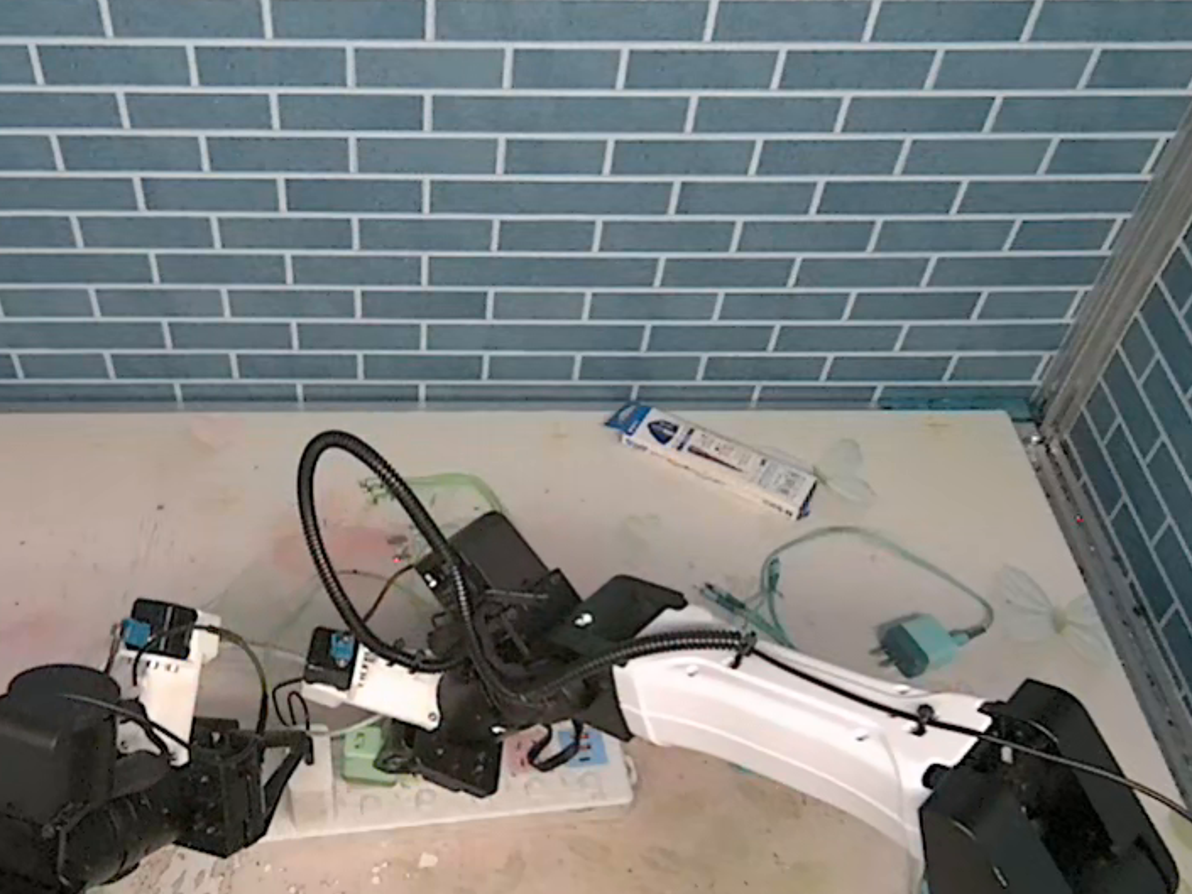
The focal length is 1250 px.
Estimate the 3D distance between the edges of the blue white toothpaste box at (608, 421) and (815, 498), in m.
0.208
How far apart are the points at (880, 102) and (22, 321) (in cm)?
79.8
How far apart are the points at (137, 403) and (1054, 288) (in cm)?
88.8
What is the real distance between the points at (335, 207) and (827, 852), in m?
0.673
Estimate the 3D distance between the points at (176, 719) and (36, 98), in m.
0.574
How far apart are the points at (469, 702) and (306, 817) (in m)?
0.198
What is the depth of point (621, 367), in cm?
125.7
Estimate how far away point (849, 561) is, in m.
1.131
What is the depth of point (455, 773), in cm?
79.5
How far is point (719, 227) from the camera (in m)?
1.119
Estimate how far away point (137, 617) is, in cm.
72.4
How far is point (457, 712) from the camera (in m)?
0.784
